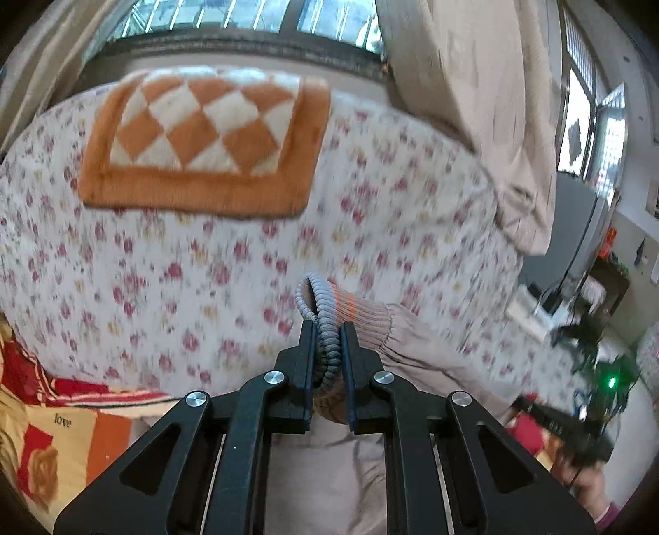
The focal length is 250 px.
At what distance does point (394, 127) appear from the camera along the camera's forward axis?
0.42 meters

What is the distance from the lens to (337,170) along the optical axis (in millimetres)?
397

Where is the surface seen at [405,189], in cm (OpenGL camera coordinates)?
(14.9, 15.4, -44.7)

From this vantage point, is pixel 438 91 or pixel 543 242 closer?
pixel 438 91

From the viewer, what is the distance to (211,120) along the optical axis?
0.31m

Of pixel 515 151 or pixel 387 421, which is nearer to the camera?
pixel 387 421

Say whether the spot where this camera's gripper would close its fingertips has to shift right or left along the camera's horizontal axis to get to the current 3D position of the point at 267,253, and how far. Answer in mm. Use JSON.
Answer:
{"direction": "left", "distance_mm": 93}

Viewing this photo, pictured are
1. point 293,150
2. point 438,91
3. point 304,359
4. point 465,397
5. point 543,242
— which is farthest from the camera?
point 543,242

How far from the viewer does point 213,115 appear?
12.09 inches

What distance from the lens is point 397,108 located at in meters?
0.66

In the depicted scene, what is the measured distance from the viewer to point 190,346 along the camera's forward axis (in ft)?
1.12

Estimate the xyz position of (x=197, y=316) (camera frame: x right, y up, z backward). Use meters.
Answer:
(-0.199, -0.071, -0.351)

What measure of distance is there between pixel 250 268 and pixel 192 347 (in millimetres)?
157

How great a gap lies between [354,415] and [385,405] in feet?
0.04

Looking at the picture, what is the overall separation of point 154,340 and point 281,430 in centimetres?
36.5

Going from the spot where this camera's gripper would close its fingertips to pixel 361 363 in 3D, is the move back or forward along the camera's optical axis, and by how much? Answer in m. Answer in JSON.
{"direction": "back", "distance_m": 0.039}

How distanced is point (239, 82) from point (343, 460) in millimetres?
625

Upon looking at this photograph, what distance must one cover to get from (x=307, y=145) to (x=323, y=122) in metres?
0.06

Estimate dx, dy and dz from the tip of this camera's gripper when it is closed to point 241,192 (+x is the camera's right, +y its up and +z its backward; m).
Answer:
(-0.124, 0.148, -0.214)

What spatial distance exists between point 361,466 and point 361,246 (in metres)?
0.37

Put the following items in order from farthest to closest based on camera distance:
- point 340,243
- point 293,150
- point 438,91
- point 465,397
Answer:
point 438,91 > point 340,243 > point 293,150 > point 465,397

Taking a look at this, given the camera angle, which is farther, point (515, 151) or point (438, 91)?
point (515, 151)

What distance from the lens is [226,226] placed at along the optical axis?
362mm

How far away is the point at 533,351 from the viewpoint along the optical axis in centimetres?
47.4

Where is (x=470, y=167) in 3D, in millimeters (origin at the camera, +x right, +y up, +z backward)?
(347, 248, -505)

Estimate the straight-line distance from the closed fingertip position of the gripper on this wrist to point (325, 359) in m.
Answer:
0.02

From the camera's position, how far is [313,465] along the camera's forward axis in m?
0.29
